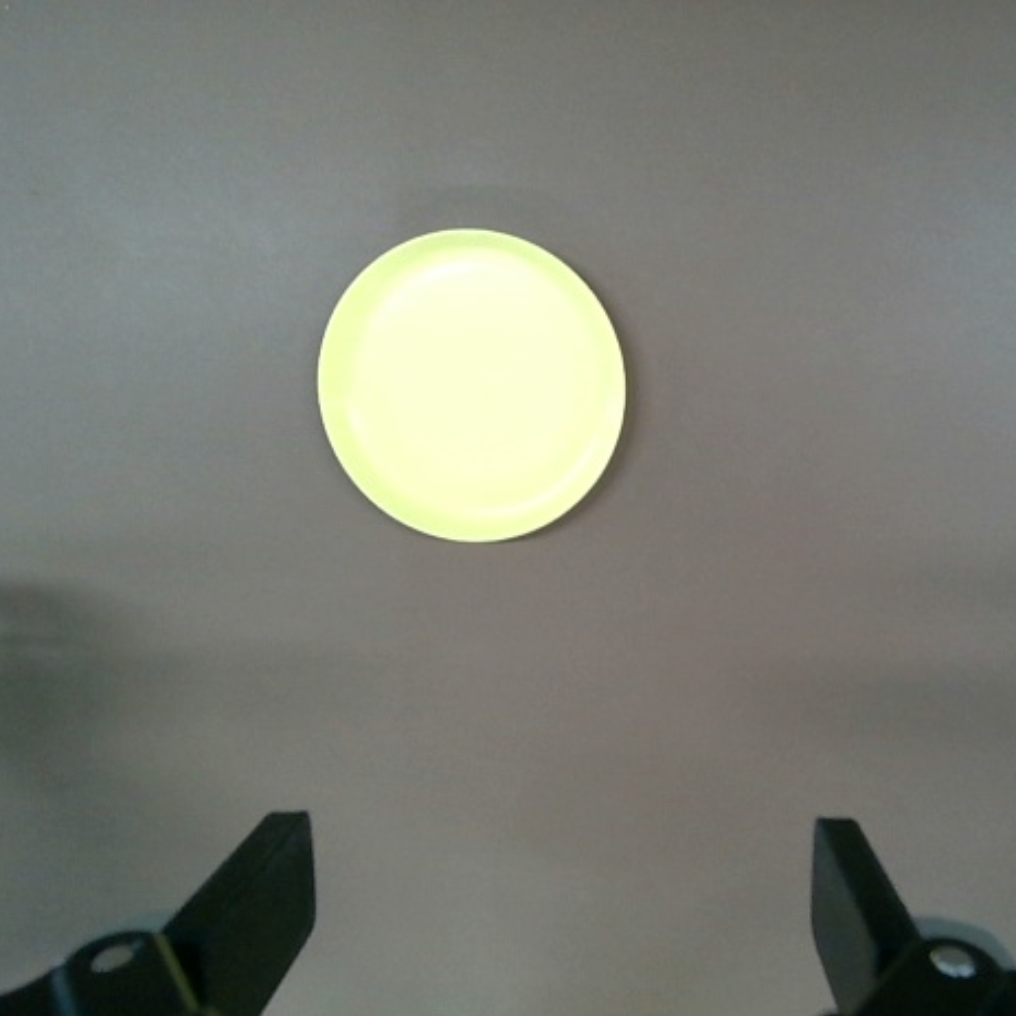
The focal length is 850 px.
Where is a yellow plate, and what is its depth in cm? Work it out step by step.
Location: (470, 378)
Edge pixels: (471, 231), (471, 540)
Apparent span = 540 - 231 = 309 px
Physical span ~ 18.5 cm
Depth = focal length * physical span / apparent span = 850 * 18.5 / 309 = 50.9 cm
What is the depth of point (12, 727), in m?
0.577
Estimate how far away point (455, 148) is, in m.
0.499
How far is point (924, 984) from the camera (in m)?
0.101
